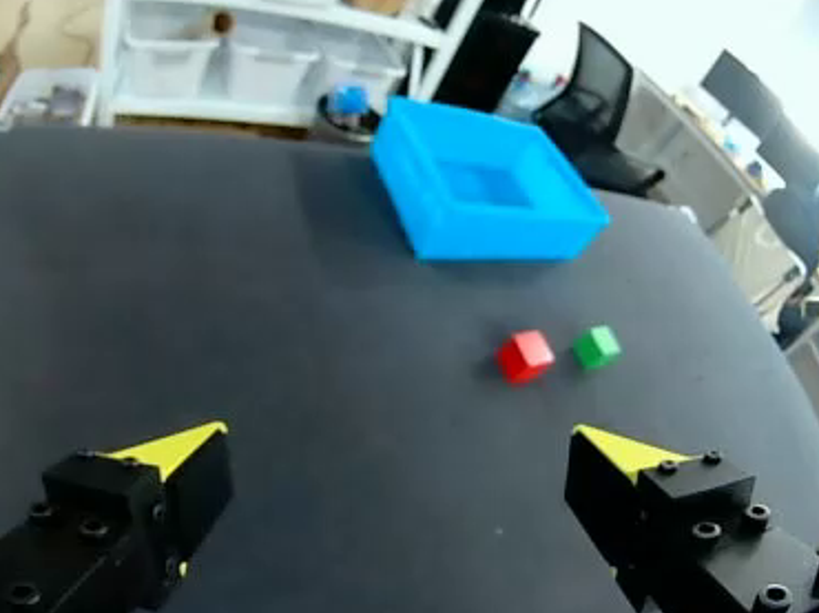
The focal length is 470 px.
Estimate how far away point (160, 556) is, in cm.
6.3
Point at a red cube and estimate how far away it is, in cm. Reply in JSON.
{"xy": [523, 355], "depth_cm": 35.6}
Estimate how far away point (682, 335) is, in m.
0.543
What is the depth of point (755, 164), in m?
2.018
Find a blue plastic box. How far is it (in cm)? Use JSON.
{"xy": [483, 189], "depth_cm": 55.0}
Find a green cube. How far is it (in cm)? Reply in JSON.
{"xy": [596, 348], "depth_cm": 40.6}
